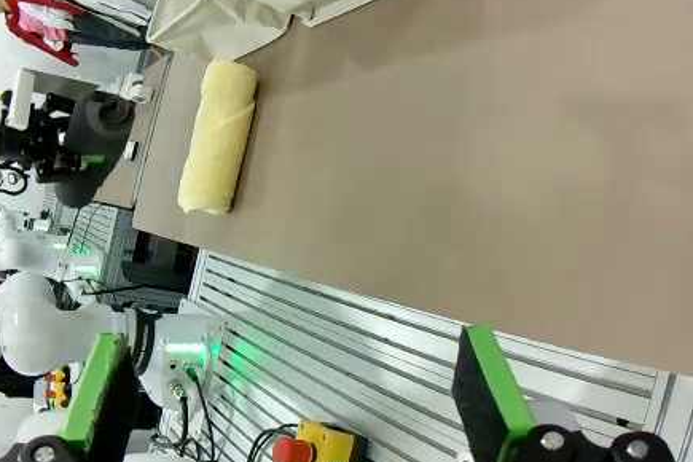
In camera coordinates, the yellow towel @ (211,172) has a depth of 778 mm.
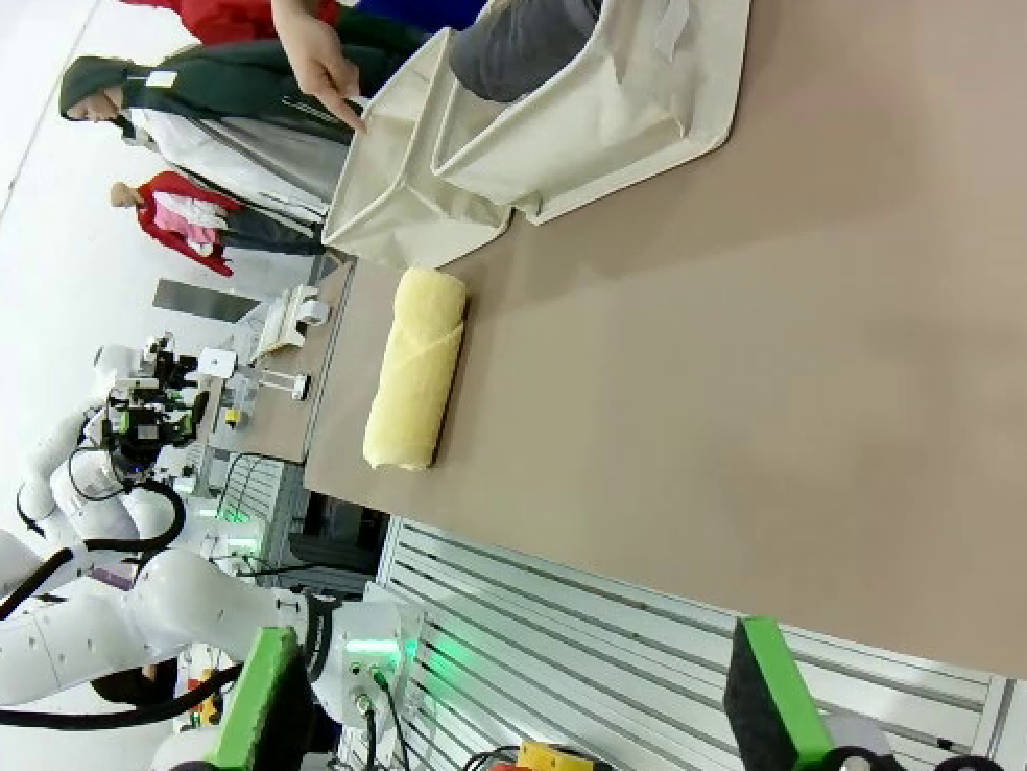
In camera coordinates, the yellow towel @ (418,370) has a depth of 785 mm.
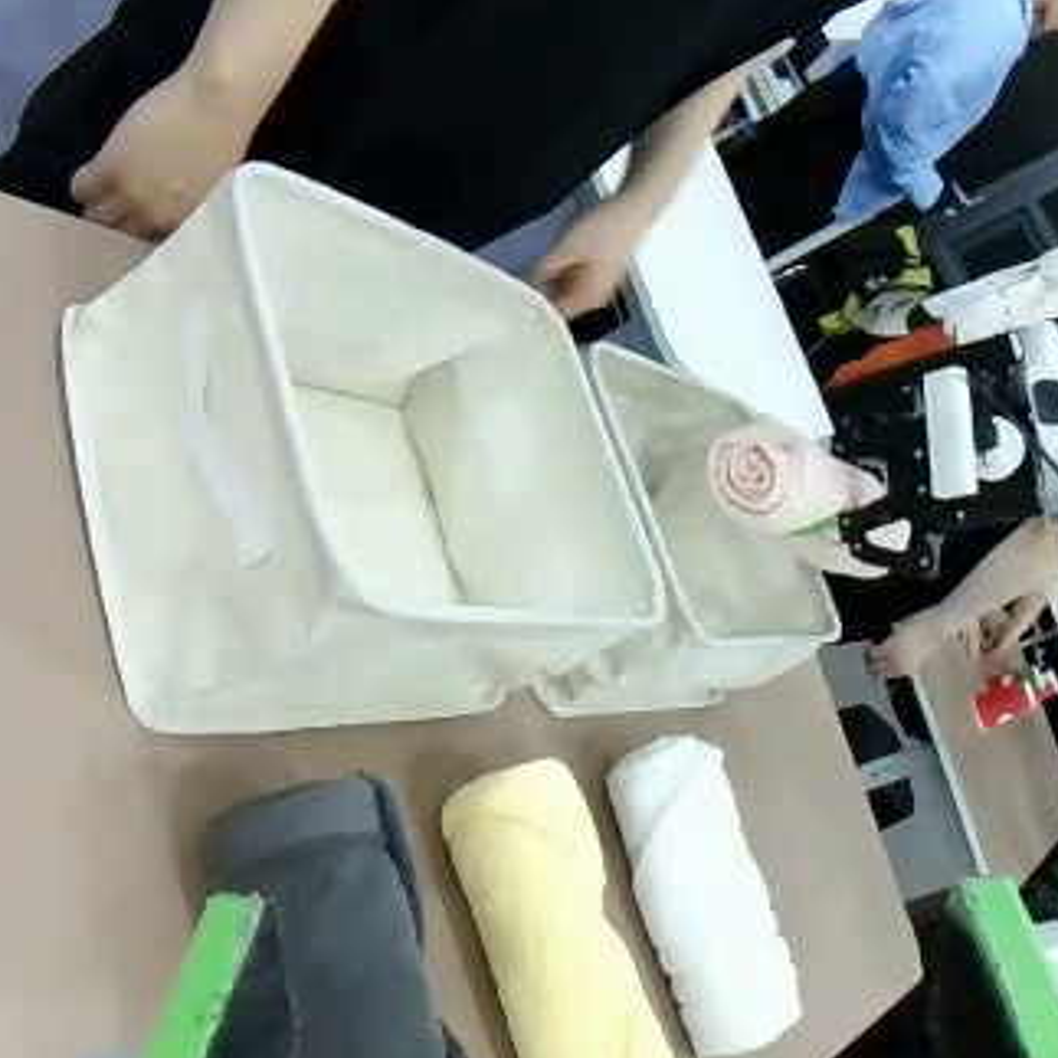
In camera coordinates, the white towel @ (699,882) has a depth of 737 mm.
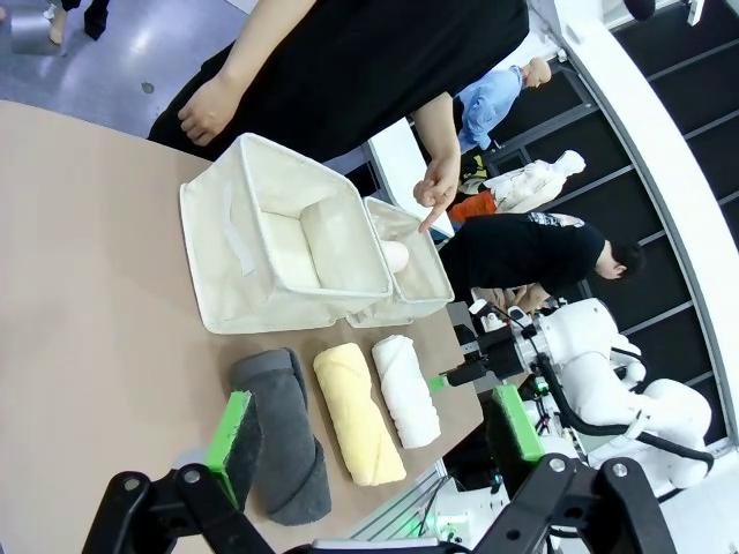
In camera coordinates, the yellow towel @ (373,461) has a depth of 563 mm.
